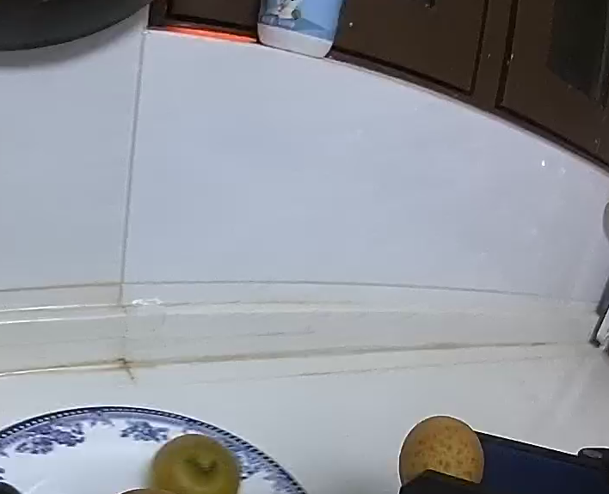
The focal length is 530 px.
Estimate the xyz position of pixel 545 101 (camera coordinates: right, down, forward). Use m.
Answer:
(0.322, -0.205, 0.629)

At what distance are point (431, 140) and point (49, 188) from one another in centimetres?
32.3

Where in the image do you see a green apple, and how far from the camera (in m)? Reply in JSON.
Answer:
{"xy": [197, 471], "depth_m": 0.240}

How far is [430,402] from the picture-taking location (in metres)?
0.452

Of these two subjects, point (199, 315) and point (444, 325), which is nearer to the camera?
point (199, 315)

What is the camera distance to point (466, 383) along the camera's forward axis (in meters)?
0.505

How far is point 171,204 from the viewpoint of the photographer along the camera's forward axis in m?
0.373

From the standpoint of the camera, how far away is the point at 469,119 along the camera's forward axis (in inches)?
19.07

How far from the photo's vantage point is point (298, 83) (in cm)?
38.8

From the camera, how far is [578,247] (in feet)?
2.193

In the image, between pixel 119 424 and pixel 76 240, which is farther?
pixel 76 240

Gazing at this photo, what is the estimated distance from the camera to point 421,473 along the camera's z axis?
0.448 ft

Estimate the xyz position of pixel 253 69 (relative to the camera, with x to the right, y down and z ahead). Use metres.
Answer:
(-0.029, -0.128, 0.366)

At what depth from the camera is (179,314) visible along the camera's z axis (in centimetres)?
39.3

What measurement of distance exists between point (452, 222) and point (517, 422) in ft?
0.656

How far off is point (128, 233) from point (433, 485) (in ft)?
0.961

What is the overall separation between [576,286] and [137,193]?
24.67 inches

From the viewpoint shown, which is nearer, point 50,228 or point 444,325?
point 50,228
